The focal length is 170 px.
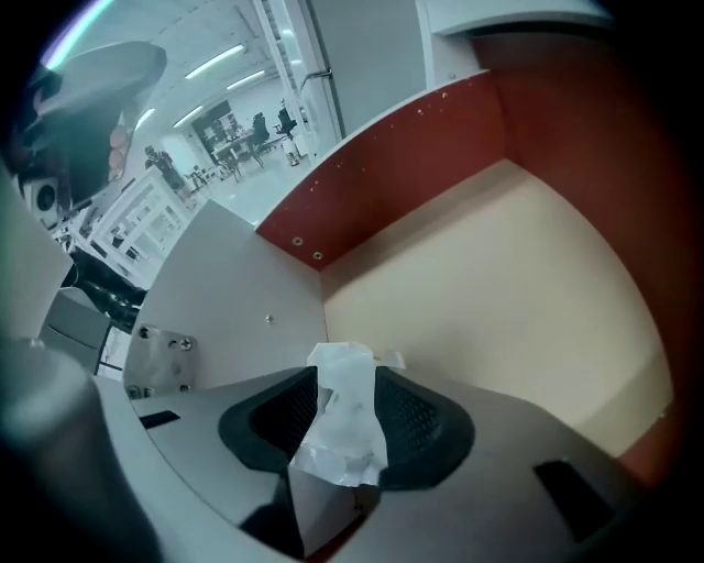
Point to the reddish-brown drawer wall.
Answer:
(419, 155)

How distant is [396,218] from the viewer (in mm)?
185

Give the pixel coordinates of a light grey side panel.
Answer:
(220, 285)

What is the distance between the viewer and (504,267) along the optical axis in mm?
112

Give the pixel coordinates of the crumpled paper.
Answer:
(344,424)

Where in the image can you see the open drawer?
(496, 297)
